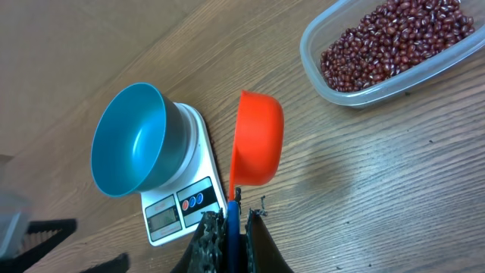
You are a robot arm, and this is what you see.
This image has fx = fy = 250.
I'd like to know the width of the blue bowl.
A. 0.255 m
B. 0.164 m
B.
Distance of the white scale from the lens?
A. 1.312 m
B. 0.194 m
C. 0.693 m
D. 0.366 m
D.
